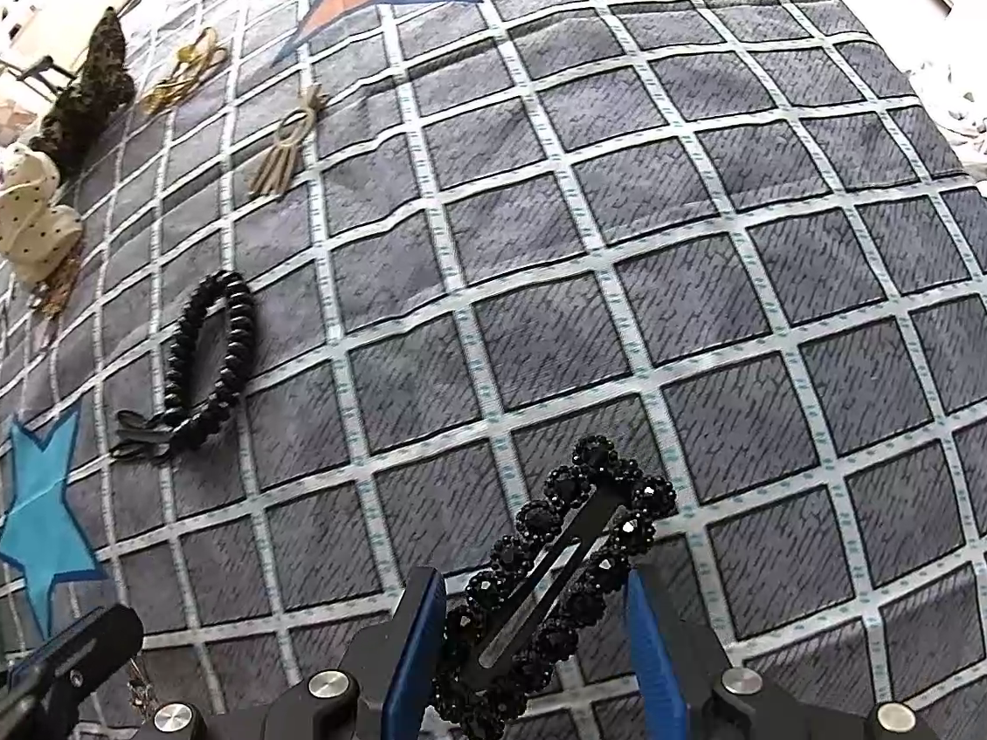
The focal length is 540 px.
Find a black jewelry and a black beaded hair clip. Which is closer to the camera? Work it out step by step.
Black jewelry: pixel (179, 428), depth ≈ 15.9 cm
Black beaded hair clip: pixel (504, 641), depth ≈ 11.6 cm
Compare the depths: 11.6 < 15.9
Closer to the camera: black beaded hair clip
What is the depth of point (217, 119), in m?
0.195
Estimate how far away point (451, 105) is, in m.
0.169
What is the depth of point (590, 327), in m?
0.150
